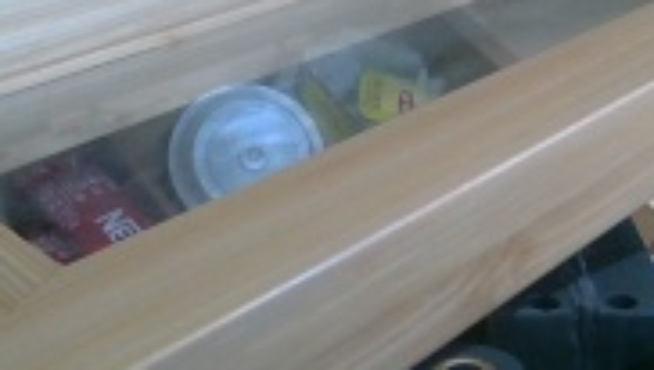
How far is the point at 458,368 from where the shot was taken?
0.245ft

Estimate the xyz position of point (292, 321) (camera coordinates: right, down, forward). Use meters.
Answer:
(-0.003, 0.012, 0.069)

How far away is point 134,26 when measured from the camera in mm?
409

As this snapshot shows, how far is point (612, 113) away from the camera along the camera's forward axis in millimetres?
83

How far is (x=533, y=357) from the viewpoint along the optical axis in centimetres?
7.8

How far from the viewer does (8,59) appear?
0.384 meters

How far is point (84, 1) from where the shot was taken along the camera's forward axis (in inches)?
16.42

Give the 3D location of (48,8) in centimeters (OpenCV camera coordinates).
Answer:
(-13.1, -8.5, 41.0)

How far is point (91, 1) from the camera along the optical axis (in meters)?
0.418

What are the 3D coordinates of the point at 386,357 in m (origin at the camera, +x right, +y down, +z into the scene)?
(0.006, 0.017, 0.075)

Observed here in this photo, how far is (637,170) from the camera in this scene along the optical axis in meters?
0.087

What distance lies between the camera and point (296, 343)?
70 millimetres
